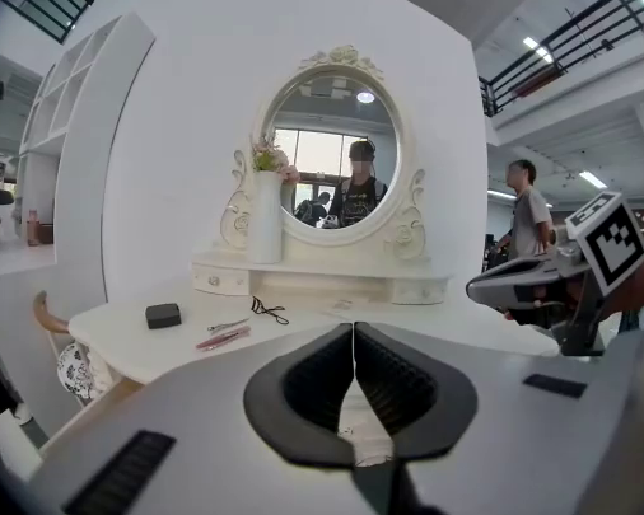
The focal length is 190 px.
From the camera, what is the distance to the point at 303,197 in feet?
1.94

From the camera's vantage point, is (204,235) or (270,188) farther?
(204,235)

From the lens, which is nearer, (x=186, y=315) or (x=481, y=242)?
(x=186, y=315)

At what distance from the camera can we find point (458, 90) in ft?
1.63

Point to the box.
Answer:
(162, 317)

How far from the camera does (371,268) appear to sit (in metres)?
0.54

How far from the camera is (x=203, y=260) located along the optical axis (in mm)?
491

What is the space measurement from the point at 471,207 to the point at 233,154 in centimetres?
87.7

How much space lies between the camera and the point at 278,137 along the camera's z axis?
556mm

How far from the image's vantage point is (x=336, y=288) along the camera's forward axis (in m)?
0.60

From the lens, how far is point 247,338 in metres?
0.33

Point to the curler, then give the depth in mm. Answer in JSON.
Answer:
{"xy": [267, 312], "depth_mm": 421}

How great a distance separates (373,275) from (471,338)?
10.90 inches

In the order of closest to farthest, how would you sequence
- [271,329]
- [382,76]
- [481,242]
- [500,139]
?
[271,329] → [382,76] → [481,242] → [500,139]

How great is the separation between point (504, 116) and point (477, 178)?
2759 mm

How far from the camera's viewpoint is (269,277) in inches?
23.59

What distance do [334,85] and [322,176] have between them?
0.34 meters

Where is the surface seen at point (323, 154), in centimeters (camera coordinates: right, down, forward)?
(-0.1, -33.5, 57.3)

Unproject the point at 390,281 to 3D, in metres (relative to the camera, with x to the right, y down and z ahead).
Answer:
(0.188, 0.071, 0.513)
